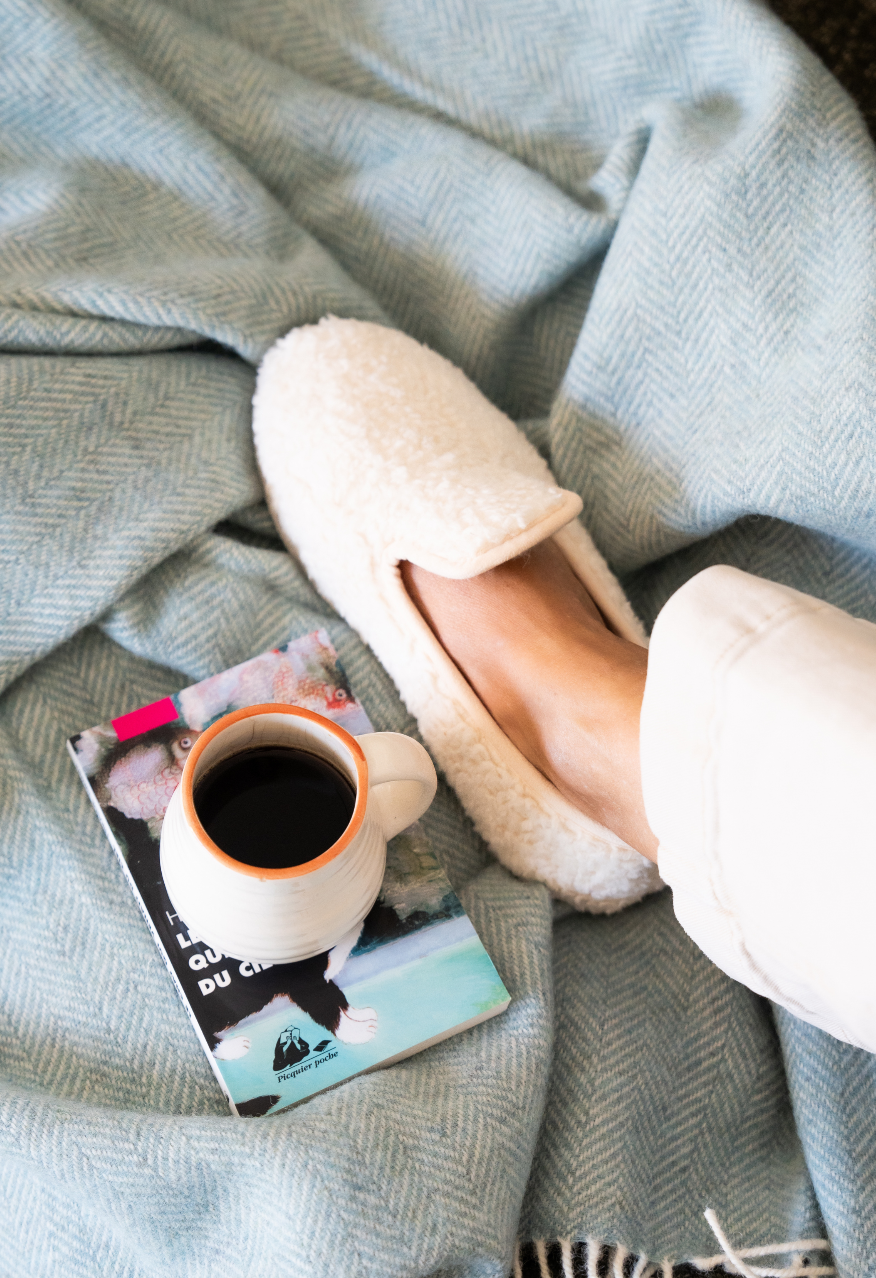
Question: Need the closer of the orange mug rim and the book spine to the camera.
Answer: The orange mug rim.

Question: Need the closer of the white ceramic mug at (315, 883) and the sheepskin slipper at (453, 518) to the camera.
Answer: The white ceramic mug.

Question: Compared with the spot at pixel (804, 548), is the book cover farther from the camera?
Answer: No.

